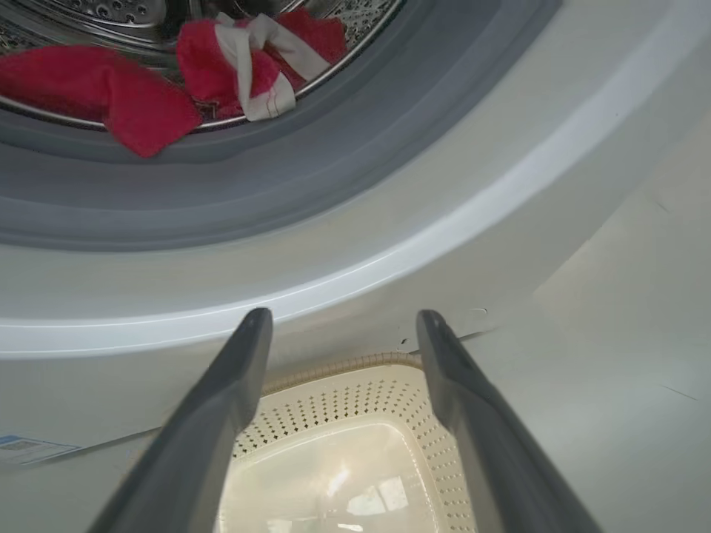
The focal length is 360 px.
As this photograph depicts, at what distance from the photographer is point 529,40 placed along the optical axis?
0.444 ft

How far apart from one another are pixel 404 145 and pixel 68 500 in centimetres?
47.3

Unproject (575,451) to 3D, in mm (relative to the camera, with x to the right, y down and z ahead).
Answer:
(268, 225, 434)

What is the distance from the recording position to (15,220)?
15.5cm

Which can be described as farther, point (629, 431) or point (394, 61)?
point (629, 431)

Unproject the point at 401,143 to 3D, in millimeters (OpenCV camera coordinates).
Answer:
(21, -54, 158)

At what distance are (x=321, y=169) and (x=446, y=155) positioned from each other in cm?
6.2

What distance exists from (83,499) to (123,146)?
1.246 ft

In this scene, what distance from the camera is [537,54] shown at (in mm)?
143

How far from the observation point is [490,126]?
0.560ft

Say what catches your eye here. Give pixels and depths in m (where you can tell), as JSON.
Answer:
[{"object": "grey seal", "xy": [248, 186], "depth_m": 0.191}, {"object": "clothes", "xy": [122, 97]}]

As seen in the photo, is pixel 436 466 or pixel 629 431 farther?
pixel 629 431

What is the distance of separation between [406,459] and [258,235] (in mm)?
325

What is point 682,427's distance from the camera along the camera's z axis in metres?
0.468

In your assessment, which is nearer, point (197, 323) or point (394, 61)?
point (394, 61)

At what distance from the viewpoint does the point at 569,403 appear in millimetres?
465

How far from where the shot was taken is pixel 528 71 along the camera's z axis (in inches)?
5.88

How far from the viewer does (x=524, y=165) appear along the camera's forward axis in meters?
0.199
